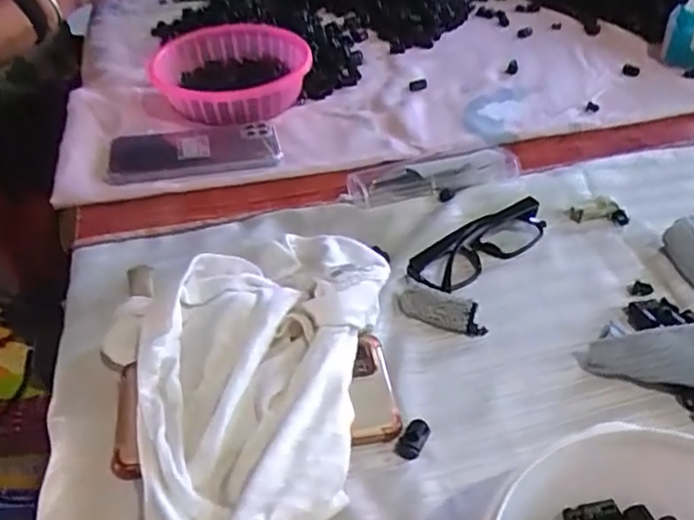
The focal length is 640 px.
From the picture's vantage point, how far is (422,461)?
1.238 ft

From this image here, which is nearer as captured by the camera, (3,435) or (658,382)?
(658,382)

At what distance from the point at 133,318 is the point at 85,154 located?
26.7cm

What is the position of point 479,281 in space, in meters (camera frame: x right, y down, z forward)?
(0.105, 0.017, 0.503)

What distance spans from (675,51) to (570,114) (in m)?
0.200

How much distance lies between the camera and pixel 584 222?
557 millimetres

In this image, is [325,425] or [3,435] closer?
[325,425]

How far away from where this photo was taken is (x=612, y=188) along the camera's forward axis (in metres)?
0.604

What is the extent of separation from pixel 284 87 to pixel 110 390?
1.402 feet

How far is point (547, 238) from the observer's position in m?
0.543

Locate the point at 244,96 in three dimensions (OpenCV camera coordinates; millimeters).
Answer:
(-116, -187, 738)

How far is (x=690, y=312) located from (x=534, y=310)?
0.108 m

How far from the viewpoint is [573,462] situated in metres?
0.302

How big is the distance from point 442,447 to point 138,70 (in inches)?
26.23

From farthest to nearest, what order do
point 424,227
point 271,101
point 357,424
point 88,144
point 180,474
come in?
1. point 271,101
2. point 88,144
3. point 424,227
4. point 357,424
5. point 180,474

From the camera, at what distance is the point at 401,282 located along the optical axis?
0.496 m

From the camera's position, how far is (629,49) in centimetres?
82.0

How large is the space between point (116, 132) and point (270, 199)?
0.255 m

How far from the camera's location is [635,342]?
0.412 metres

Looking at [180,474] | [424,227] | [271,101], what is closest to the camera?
[180,474]

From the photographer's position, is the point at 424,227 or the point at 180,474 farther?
the point at 424,227

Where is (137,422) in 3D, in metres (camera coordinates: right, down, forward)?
(-0.118, 0.092, 0.366)

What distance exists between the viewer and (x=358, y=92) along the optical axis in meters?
0.919
